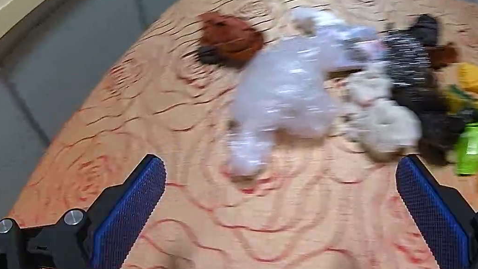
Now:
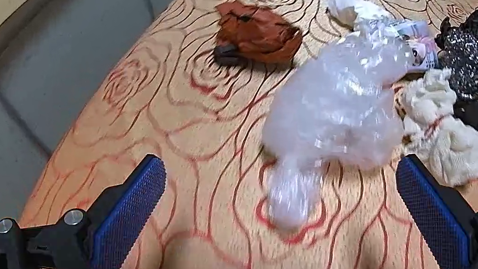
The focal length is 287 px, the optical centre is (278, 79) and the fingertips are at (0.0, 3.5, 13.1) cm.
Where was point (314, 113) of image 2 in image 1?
[265, 92]
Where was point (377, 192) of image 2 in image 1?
[322, 158]
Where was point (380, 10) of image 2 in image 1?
[336, 19]
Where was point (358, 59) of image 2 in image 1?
[298, 50]
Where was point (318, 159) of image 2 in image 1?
[267, 125]
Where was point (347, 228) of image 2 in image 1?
[294, 184]
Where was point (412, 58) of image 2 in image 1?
[352, 53]
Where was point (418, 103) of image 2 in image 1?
[357, 88]
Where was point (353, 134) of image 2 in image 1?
[295, 108]
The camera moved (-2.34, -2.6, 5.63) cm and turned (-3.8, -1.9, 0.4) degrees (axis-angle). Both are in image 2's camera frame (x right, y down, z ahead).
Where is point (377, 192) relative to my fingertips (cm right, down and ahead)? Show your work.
Match in image 1: (322, 158)
Lens distortion: too large to triangulate
Depth ≈ 17.4 cm
Right of the camera ≈ 6.6 cm
Down from the camera ≈ 7.6 cm
From the fingertips = (right, down, depth) - fingertips = (6.6, 7.6, 17.4) - (0.0, 3.5, 13.1) = (6.6, 4.1, 4.3) cm
Between the fingers? no
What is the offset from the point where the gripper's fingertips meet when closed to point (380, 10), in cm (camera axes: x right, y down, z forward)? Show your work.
Match in image 1: (336, 19)
Lens distortion: too large to triangulate
Depth ≈ 27.8 cm
Right of the camera ≈ 10.6 cm
Down from the camera ≈ -7.1 cm
From the fingertips = (right, down, depth) - fingertips = (10.6, -7.1, 27.8) - (0.0, 3.5, 13.1) = (10.6, -10.6, 14.7) cm
Between the fingers? no
